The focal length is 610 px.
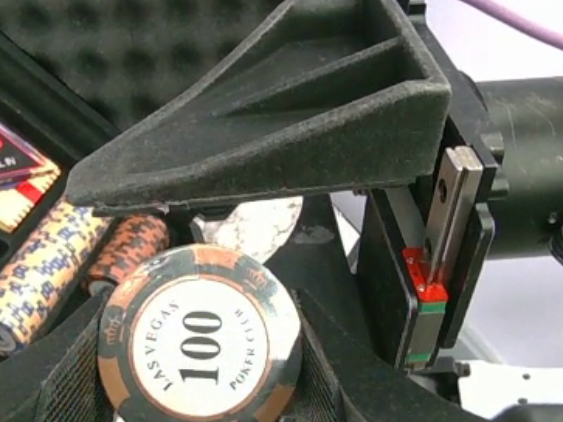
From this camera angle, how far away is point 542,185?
0.573 feet

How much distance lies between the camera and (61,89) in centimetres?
42.1

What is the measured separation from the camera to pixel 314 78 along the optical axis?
0.141 metres

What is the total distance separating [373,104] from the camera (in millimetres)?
125

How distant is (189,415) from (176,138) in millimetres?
61

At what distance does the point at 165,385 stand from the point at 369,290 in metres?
0.104

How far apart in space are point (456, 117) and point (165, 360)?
0.095m

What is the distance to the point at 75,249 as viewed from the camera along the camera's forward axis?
0.388 metres

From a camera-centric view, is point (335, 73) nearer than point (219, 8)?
Yes

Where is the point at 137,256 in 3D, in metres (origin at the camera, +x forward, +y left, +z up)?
(0.417, 0.101, -0.032)

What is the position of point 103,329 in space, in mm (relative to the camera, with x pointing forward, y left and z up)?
(115, 35, -23)

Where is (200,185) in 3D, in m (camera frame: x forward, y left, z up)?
(0.130, 0.017, 0.005)

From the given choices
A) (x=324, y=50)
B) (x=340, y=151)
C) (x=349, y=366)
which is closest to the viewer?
(x=349, y=366)

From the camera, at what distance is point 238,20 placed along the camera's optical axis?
0.448 meters

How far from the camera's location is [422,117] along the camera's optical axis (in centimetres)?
12.8

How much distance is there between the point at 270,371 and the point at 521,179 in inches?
3.92

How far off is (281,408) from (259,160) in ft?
0.165

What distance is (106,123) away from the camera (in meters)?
0.433

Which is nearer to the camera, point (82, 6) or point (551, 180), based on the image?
point (551, 180)

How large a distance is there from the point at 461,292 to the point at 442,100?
59 millimetres

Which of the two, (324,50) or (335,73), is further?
(324,50)

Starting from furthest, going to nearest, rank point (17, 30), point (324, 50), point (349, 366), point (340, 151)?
point (17, 30), point (324, 50), point (340, 151), point (349, 366)

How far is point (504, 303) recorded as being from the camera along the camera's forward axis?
731 millimetres
